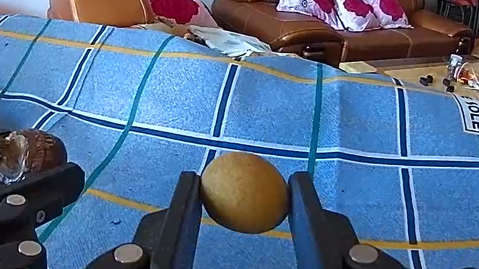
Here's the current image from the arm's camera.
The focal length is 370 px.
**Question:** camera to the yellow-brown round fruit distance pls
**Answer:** 10.7 cm

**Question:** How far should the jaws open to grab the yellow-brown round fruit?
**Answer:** 2.6 cm

